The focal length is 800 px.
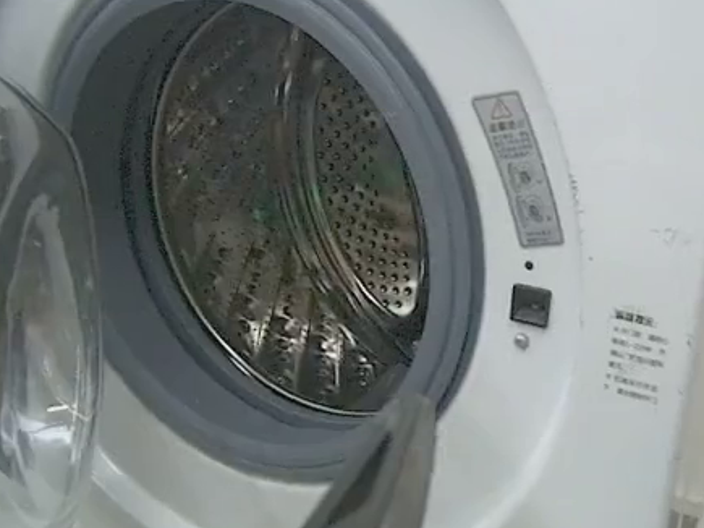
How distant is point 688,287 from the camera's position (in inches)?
13.97

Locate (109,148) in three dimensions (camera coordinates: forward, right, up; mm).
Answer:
(636, -164, 78)

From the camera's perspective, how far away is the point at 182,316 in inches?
26.72

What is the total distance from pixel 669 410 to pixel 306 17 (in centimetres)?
28.6

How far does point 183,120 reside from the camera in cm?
65.9

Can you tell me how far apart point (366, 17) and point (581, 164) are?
5.83 inches

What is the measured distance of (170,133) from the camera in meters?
0.661

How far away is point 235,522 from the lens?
609mm

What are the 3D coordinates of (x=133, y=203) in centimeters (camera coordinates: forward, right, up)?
(66.6, -15.7, 4.2)

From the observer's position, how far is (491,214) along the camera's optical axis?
0.433 metres

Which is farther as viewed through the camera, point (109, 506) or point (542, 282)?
point (109, 506)

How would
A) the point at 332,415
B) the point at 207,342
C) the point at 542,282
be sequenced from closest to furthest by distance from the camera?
1. the point at 542,282
2. the point at 332,415
3. the point at 207,342

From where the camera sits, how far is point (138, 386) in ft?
2.085

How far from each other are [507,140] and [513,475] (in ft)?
0.634

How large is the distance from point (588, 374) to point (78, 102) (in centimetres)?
38.7

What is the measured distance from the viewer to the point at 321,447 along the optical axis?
1.805 feet

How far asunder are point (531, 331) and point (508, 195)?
0.247 feet

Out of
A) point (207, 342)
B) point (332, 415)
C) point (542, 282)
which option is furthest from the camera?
point (207, 342)

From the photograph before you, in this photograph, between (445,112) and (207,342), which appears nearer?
(445,112)

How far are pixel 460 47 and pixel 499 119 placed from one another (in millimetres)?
40

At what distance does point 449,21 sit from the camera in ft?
1.382

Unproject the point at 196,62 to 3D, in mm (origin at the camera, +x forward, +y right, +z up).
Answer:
(636, -104, 141)
